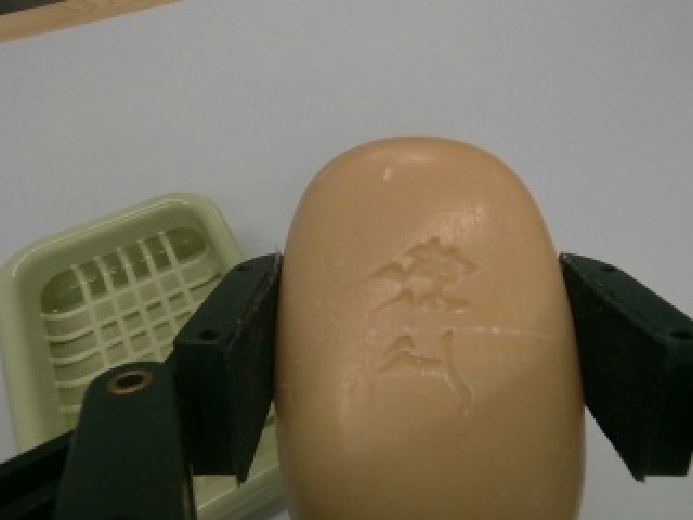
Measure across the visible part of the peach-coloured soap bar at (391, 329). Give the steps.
Physical size: about 5.1 cm
Opposite edges: (278, 329), (570, 329)
Size in pixels = 570 - 278 = 292 px
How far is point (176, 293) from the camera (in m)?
0.188
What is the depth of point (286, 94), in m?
0.278
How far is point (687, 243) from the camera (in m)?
0.230
